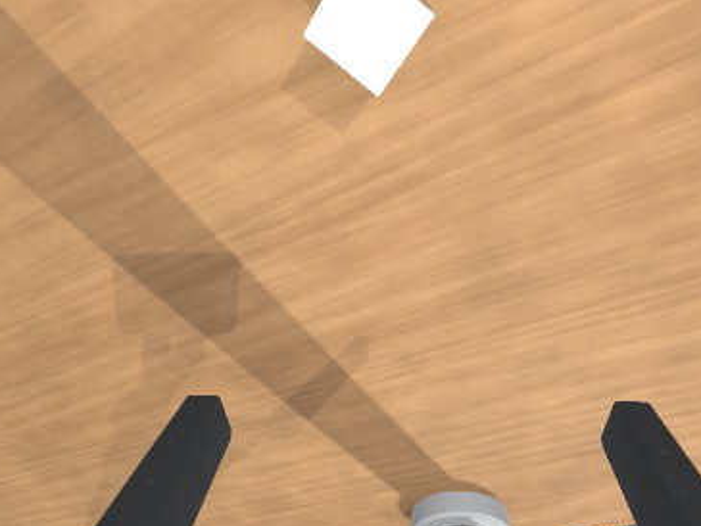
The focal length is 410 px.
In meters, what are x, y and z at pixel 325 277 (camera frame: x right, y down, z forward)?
(-0.012, 0.009, 0.236)

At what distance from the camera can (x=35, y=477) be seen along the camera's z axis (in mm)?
410

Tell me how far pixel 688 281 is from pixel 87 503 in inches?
21.49

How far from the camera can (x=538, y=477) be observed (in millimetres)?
320

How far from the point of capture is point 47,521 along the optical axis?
46.4cm

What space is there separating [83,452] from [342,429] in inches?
9.07

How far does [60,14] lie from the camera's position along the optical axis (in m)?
0.183

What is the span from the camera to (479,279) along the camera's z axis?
22.2 centimetres

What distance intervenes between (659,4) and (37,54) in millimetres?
252

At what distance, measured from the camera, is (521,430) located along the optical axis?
0.290 m

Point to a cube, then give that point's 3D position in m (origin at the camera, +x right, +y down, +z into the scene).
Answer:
(367, 20), at (0.007, -0.079, 0.137)

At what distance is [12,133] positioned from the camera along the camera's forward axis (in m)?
0.216

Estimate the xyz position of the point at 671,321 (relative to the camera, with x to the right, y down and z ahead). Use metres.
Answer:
(0.191, 0.035, 0.218)

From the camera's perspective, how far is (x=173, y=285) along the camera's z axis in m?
0.255
